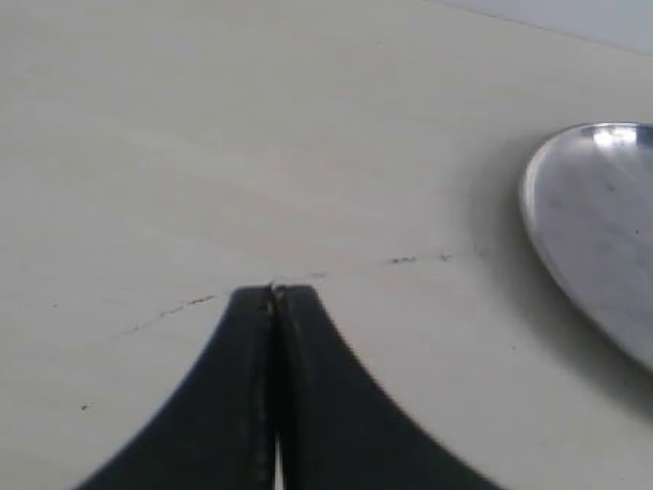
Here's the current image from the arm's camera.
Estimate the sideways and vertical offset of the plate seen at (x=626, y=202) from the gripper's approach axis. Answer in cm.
Go 22cm to the right and 12cm down.
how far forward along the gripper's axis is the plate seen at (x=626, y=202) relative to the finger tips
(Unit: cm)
31cm or so.
